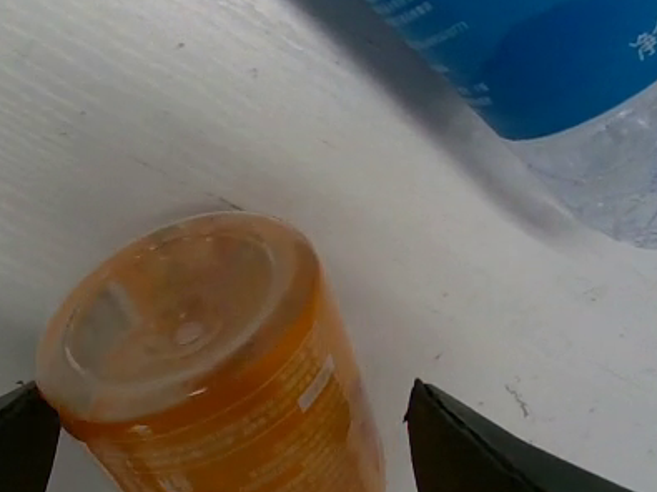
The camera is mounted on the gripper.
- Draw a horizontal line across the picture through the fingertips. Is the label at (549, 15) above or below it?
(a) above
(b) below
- (a)
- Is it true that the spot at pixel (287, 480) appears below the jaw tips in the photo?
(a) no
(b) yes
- (b)
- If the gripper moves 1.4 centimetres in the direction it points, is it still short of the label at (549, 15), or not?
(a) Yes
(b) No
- (a)
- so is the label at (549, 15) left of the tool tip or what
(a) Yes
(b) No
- (b)
